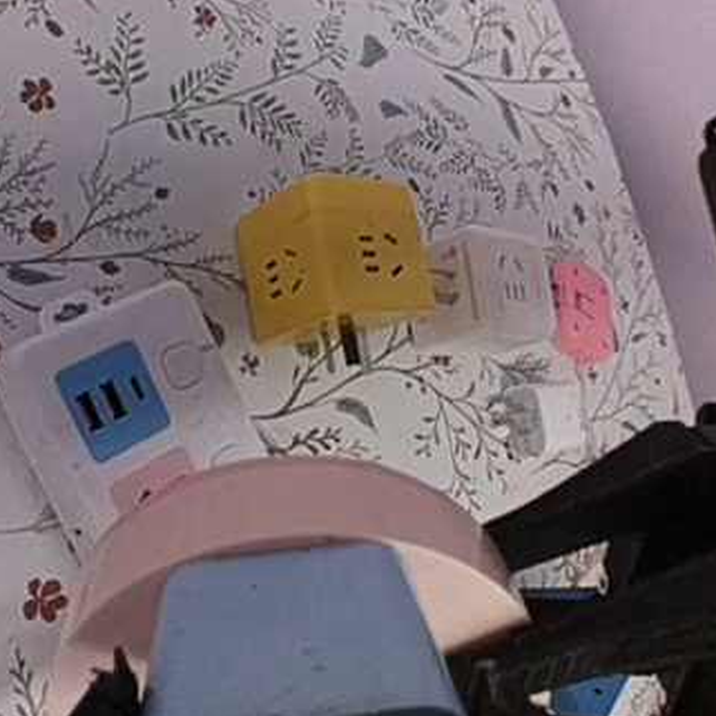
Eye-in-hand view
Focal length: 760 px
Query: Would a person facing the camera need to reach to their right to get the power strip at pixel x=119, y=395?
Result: yes
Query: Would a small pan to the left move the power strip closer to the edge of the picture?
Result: no
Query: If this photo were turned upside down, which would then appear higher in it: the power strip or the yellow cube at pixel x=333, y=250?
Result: the power strip
